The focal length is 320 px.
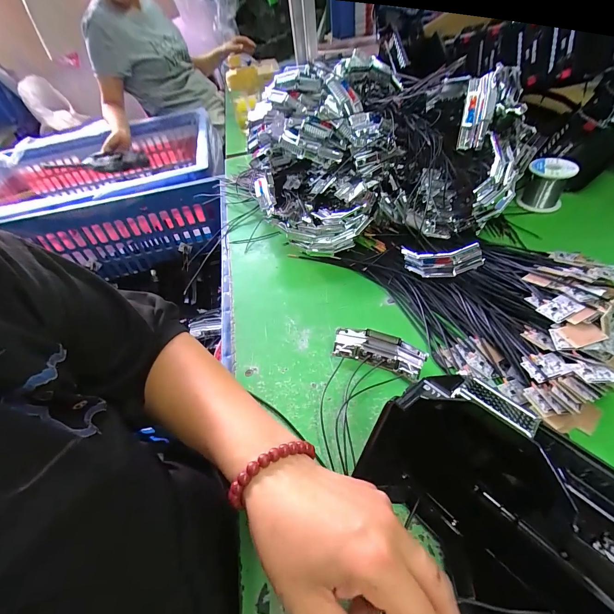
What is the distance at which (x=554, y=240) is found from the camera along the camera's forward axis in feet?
1.556

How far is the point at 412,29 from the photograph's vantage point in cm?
70.8

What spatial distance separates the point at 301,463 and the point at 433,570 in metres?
0.090

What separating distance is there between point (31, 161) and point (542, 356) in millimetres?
1870

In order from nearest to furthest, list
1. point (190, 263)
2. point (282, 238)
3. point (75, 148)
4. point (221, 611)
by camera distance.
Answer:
1. point (221, 611)
2. point (282, 238)
3. point (190, 263)
4. point (75, 148)

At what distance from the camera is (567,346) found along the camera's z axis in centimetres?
30.0

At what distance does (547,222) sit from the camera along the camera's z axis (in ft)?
1.643

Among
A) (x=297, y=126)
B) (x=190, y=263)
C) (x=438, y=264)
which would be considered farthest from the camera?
(x=190, y=263)

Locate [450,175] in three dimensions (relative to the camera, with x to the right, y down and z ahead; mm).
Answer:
(195, -179, 432)

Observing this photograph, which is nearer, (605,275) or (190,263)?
(605,275)

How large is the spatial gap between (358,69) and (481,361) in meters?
0.534

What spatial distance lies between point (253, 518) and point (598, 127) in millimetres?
645

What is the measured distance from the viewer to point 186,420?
0.249 meters

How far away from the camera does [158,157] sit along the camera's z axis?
1.398 meters

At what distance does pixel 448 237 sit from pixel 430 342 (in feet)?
0.591

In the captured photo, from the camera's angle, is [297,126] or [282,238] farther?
[282,238]

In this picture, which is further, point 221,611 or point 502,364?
point 502,364

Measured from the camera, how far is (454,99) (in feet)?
1.590

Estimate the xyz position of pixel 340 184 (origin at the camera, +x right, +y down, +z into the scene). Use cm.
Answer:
(5.2, -18.8, 48.8)

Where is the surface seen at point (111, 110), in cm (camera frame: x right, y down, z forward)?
(-78.1, -78.5, 126.9)

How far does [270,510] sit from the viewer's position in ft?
0.591

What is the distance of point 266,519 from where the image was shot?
17.9cm

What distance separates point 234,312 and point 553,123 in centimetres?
60.4
